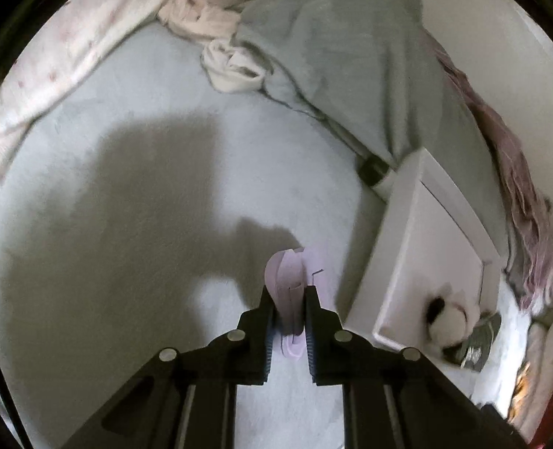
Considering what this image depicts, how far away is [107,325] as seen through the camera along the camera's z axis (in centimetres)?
11.2

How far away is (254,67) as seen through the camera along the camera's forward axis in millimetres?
198

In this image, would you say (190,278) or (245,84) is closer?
(190,278)

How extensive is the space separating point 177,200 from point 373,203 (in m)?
0.187

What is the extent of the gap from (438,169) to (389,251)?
0.130 meters

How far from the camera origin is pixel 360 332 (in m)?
0.137

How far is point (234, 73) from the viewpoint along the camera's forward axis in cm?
19.9

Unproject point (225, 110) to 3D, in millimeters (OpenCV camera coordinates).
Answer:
(-51, -113, 201)

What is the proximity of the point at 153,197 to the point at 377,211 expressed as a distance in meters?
0.209

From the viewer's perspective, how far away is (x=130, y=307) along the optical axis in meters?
0.123

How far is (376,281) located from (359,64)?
19.7cm

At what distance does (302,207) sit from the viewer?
0.621 ft

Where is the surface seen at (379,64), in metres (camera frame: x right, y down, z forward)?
(0.095, -0.154, 0.159)

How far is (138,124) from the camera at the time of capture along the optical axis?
16.7 cm

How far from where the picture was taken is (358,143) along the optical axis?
0.744 feet

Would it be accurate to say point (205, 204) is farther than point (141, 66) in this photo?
No

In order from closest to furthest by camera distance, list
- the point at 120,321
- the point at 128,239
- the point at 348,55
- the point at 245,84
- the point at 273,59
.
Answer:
the point at 120,321
the point at 128,239
the point at 348,55
the point at 273,59
the point at 245,84

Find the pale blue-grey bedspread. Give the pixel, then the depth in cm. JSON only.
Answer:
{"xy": [136, 171], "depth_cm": 15.4}
